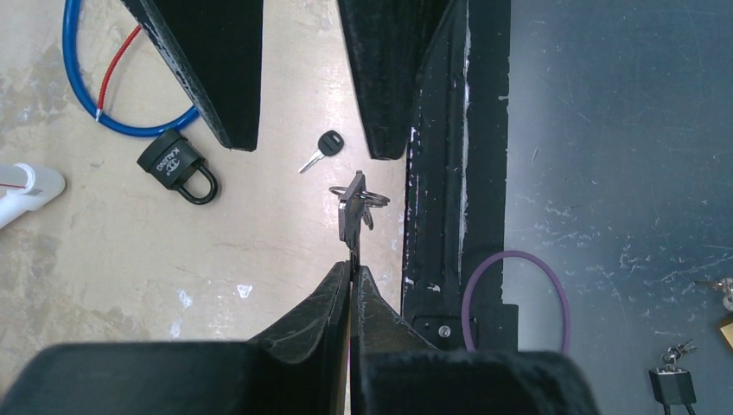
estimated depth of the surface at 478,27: 43 centimeters
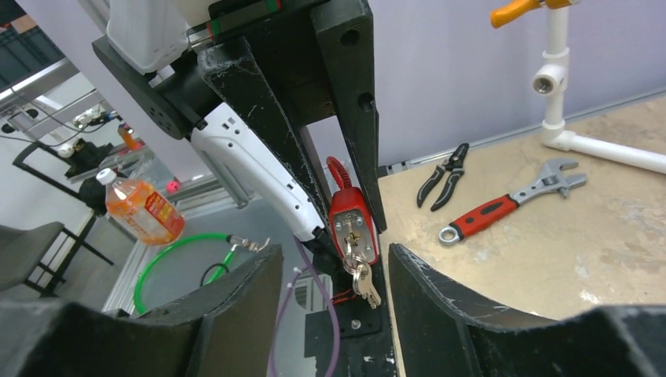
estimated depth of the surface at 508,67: 63 centimeters
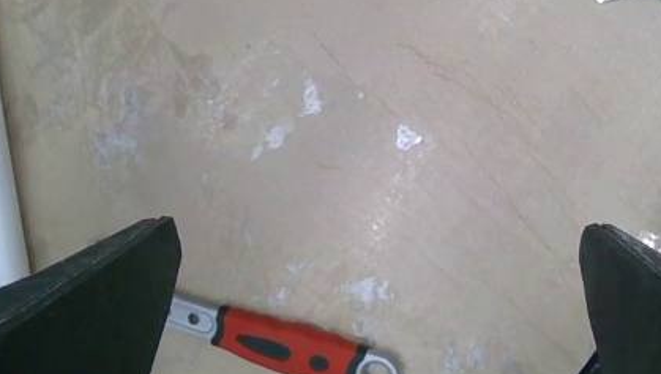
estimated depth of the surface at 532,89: 42 centimeters
